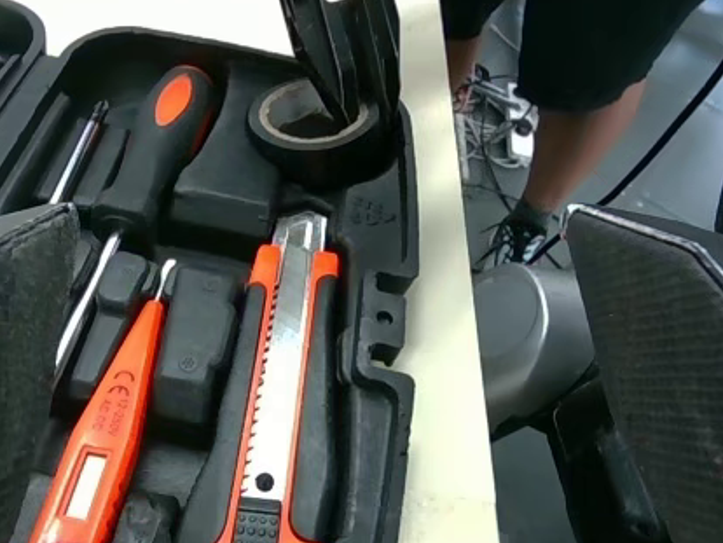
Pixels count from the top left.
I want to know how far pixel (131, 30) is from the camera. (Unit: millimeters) 275 millimeters
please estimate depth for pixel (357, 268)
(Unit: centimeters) 22.6 centimeters
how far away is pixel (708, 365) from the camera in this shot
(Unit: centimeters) 7.3 centimeters
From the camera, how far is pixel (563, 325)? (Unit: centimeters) 37.6 centimeters
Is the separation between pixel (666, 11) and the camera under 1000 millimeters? yes
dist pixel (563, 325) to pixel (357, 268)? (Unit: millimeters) 187 millimeters
